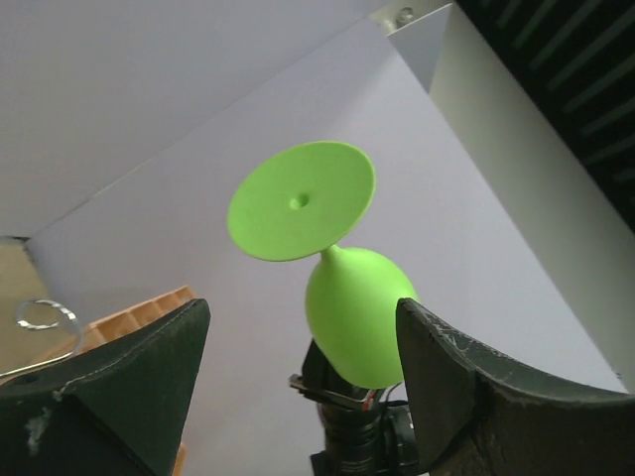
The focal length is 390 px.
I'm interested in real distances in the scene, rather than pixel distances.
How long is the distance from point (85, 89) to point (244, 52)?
29.2 centimetres

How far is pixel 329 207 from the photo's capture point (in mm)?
174

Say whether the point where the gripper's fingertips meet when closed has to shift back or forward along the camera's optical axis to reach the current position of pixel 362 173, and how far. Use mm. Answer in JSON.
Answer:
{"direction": "forward", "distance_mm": 30}

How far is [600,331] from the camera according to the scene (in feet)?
6.351

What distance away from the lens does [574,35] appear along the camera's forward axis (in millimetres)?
1721

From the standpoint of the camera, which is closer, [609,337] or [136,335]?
[136,335]

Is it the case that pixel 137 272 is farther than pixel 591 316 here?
No

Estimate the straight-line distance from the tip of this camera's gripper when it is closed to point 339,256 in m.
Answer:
0.078

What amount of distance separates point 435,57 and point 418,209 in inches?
26.93

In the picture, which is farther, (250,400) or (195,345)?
(250,400)

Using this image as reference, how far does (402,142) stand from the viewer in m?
0.838

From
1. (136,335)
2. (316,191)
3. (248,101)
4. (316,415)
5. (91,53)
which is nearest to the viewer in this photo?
(136,335)

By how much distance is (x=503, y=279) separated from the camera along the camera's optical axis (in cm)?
79.9

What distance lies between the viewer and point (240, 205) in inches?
7.70

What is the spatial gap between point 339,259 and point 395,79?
2.440ft

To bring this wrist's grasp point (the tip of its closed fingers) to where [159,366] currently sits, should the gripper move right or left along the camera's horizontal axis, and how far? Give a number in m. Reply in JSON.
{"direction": "left", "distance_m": 0.035}

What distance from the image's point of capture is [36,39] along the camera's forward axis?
49.6cm

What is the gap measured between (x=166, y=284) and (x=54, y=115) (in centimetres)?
38.4

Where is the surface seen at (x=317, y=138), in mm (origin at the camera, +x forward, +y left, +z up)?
(851, 12, 227)

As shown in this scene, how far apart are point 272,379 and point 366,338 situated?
63.0cm

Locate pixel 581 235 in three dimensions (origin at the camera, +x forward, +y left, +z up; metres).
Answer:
(2.021, -1.373, 0.031)

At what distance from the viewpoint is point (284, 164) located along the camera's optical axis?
0.663 feet

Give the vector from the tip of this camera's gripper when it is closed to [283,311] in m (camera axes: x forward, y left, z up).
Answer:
(0.672, 0.075, -0.125)

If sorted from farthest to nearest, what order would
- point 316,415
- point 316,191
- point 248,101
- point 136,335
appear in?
1. point 248,101
2. point 316,415
3. point 316,191
4. point 136,335

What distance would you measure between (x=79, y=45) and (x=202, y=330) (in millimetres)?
583

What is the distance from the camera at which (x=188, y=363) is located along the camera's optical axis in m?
0.124

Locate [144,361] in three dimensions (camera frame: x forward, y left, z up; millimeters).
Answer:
(93, 43, -29)
